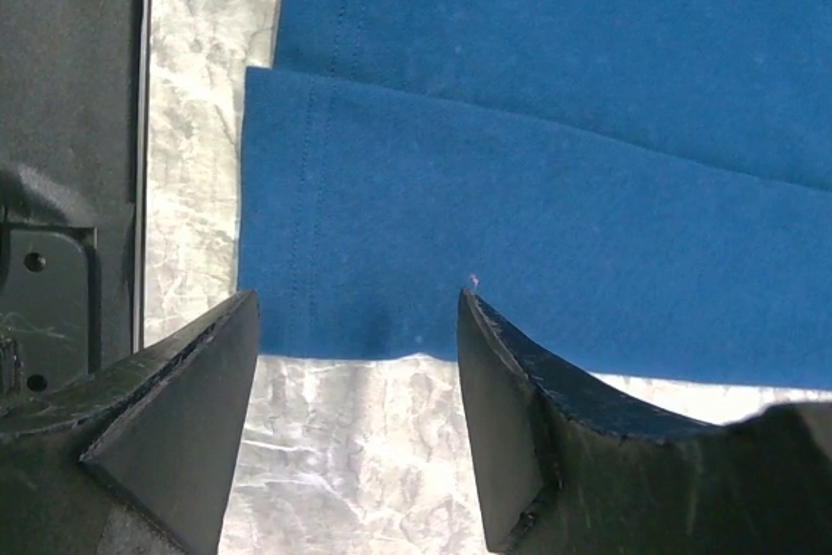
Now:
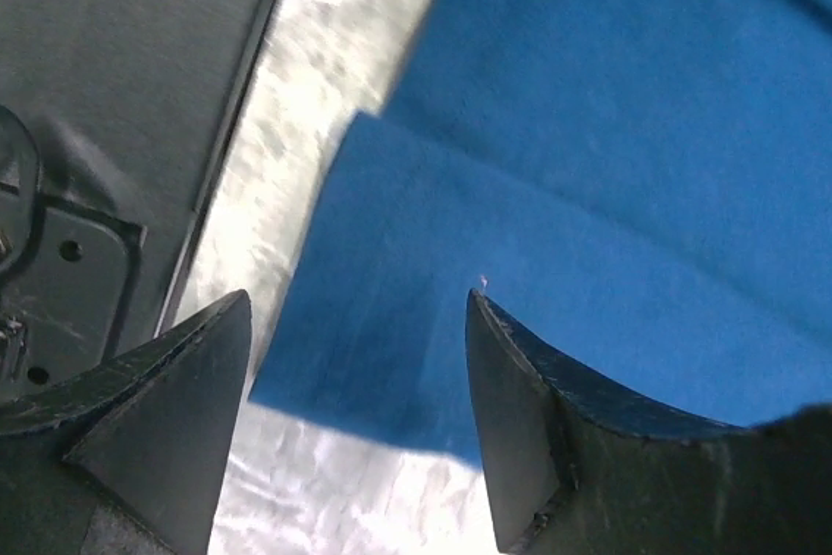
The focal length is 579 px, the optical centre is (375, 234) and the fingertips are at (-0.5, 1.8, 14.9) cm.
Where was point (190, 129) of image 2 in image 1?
[108, 133]
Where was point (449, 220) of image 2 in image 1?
[356, 143]
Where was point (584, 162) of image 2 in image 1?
[455, 64]
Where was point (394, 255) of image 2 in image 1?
[318, 185]
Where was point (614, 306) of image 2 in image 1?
[521, 180]
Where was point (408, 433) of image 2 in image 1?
[381, 342]
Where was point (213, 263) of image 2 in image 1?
[162, 244]
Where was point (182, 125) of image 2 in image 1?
[101, 131]
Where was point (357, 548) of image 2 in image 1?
[372, 475]
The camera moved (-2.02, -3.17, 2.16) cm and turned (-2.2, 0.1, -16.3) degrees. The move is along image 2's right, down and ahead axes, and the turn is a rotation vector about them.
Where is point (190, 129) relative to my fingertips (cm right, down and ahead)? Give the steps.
Same point in image 1: (108, 133)
Lens distortion: small
Without the rotation = (108, 133) rotated by (2.2, -0.1, 16.3) degrees = (147, 38)
Parallax in y = 38 - 129 = -91 px
Pixels from centre = 38 - 234 = -196 px
Depth = (focal length * move down - pixels from centre * move ahead) / parallax = (579 * (-3.17) - (-196) * 2.16) / (-91) = (-1835.43 - (-423.36)) / (-91) = -1412.07 / (-91) = 15.5 cm
Right of the camera = (x - centre x) * depth / focal length = (190 - 375) * 15.5 / 579 = -5.0 cm
Down from the camera = (y - centre y) * depth / focal length = (129 - 234) * 15.5 / 579 = -2.8 cm
Offset = (right, down, depth) - fingertips = (-5.0, -2.8, 15.5) - (-0.5, 1.8, 14.9) = (-4.5, -4.6, 0.6) cm
Between the fingers? no
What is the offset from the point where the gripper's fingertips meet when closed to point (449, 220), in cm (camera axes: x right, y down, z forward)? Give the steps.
Same point in image 1: (356, 143)
Lens distortion: small
Without the rotation = (356, 143) rotated by (2.2, -0.1, 16.3) degrees = (385, 119)
Parallax in y = 119 - 220 = -101 px
Pixels from centre = 119 - 234 = -115 px
Depth = (focal length * move down - pixels from centre * move ahead) / parallax = (579 * (-3.17) - (-115) * 2.16) / (-101) = (-1835.43 - (-248.4)) / (-101) = -1587.03 / (-101) = 15.7 cm
Right of the camera = (x - centre x) * depth / focal length = (449 - 375) * 15.7 / 579 = 2.0 cm
Down from the camera = (y - centre y) * depth / focal length = (220 - 234) * 15.7 / 579 = -0.4 cm
Offset = (right, down, depth) - fingertips = (2.0, -0.4, 15.7) - (-0.5, 1.8, 14.9) = (2.5, -2.2, 0.8) cm
Between the fingers? no
